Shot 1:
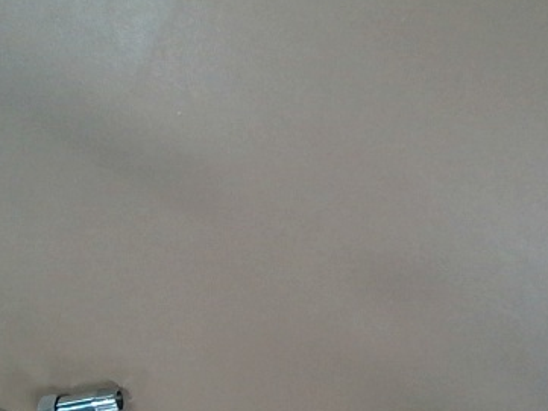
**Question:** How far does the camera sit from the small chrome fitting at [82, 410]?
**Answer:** Roughly 42.1 centimetres.

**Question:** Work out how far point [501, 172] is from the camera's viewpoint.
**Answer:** I'd estimate 39.9 centimetres.

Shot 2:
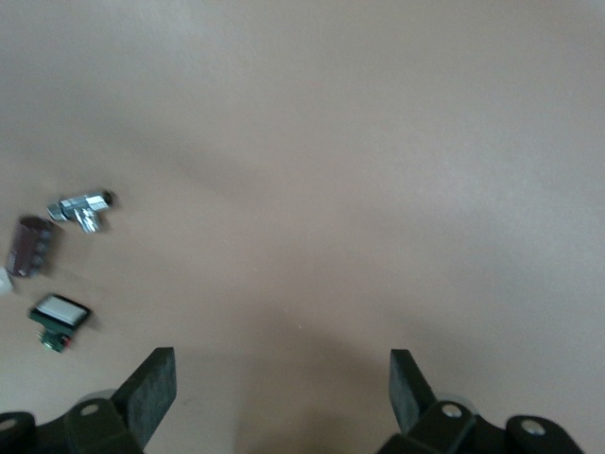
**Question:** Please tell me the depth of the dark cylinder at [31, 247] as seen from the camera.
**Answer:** Depth: 37.6 centimetres.

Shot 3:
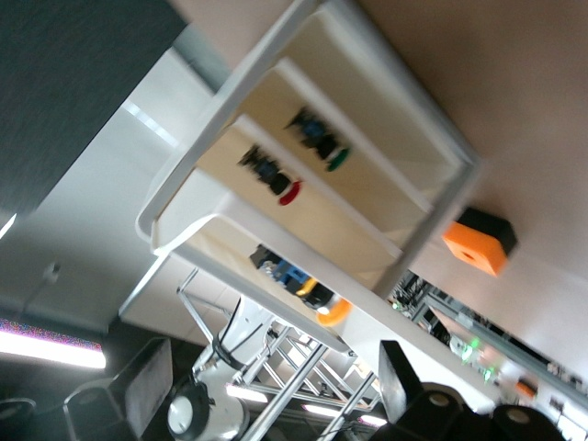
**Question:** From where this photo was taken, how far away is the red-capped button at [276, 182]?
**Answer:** Somewhere near 43.6 centimetres.

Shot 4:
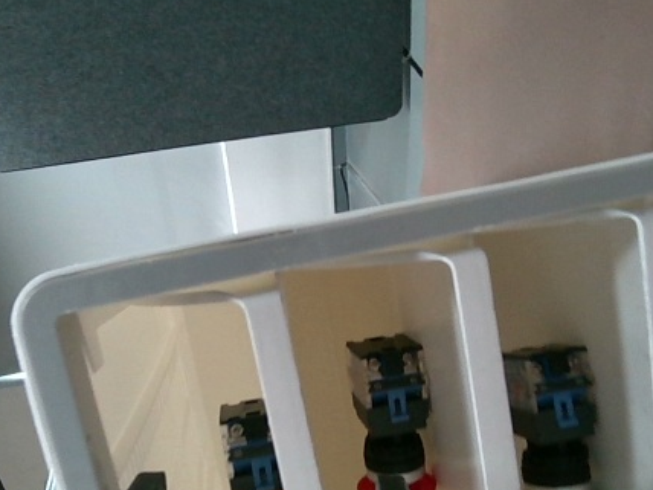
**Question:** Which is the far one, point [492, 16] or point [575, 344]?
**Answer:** Point [492, 16] is more distant.

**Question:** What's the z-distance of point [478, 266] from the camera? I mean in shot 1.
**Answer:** About 40.6 centimetres.

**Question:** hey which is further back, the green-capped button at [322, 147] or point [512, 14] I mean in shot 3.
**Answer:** The green-capped button at [322, 147] is more distant.

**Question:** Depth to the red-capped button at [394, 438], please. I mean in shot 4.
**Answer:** About 27.1 centimetres.

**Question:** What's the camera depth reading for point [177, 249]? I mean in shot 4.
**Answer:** Its depth is about 17.0 centimetres.

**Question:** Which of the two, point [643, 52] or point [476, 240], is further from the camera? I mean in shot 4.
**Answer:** Point [643, 52], I'd say.

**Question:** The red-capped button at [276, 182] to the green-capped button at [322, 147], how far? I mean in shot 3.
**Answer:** Somewhere around 6.9 centimetres.

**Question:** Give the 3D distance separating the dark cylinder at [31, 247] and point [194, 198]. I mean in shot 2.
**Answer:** Around 17.6 centimetres, point to point.

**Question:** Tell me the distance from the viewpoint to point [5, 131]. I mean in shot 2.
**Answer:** Estimated at 36.7 centimetres.

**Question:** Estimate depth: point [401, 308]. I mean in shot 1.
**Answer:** About 41.4 centimetres.

